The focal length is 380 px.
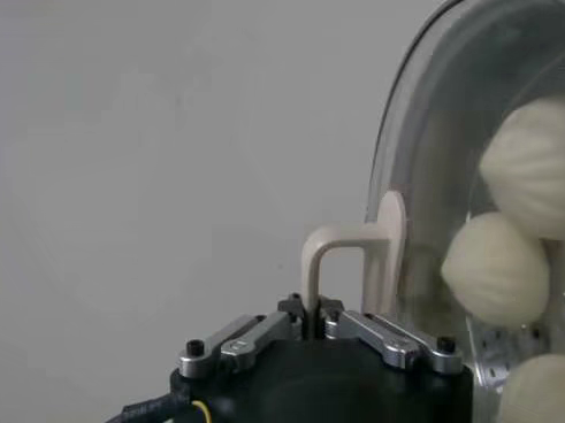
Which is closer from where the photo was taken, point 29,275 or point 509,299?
point 509,299

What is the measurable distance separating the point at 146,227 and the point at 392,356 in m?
0.454

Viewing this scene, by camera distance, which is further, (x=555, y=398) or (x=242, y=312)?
(x=242, y=312)

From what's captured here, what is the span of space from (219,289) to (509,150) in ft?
1.417

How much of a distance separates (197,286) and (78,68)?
339 mm

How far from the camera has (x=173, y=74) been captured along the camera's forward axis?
0.506 meters

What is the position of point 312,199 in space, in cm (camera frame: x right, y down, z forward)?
(4.2, -1.7, 52.5)

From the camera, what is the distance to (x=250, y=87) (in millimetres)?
504

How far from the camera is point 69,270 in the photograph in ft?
1.811

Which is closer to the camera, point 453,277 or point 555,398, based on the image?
point 555,398

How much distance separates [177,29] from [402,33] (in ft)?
0.962

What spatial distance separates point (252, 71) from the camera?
0.501 m

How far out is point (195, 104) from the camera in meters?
0.511

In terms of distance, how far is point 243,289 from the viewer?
547mm

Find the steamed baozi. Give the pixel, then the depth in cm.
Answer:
[558, 150], 18.3 cm

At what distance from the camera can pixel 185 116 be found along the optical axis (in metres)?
0.514

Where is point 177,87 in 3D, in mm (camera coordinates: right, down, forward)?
(-140, -165, 509)

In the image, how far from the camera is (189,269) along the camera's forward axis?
1.787ft
